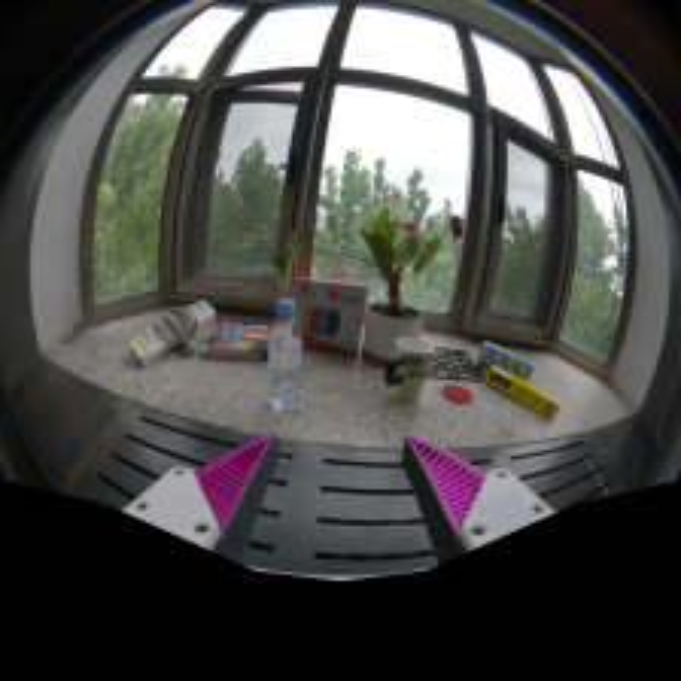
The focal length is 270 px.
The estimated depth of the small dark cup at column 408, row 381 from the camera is 0.570 m.
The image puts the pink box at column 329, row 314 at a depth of 0.771 m.
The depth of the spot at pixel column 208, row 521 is 0.064 m.
